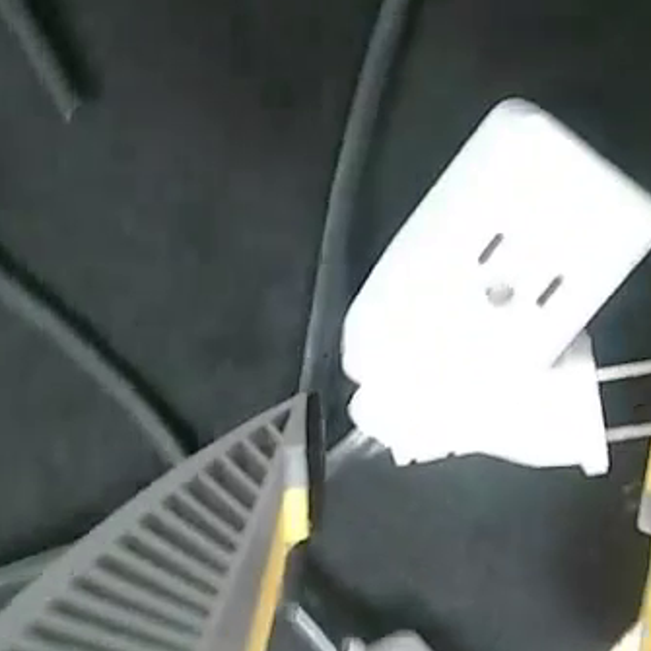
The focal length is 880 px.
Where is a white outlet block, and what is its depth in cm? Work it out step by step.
Pixel: (512, 276)
Edge pixels: (417, 381), (591, 151)
Span in the image = √((591 - 417)² + (381 - 151)²) = 288 px
True span ≈ 4.9 cm
Distance from the camera = focal length · true span / span in the image = 880 · 4.9 / 288 = 15.0 cm
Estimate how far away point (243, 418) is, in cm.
17.3
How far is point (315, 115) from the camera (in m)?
0.150
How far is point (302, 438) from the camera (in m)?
0.115
